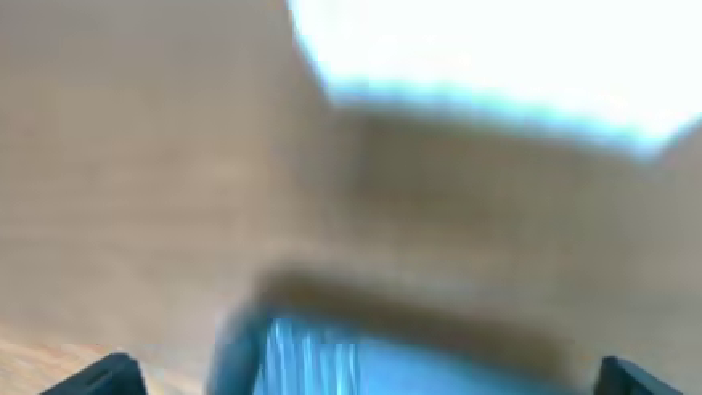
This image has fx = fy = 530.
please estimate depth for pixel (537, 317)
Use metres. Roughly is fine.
0.27
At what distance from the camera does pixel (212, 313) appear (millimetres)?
299
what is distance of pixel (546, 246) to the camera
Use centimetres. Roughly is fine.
28
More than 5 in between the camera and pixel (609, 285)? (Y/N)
Y.
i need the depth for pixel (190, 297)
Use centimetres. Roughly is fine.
30
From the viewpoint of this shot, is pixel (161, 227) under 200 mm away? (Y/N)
N.
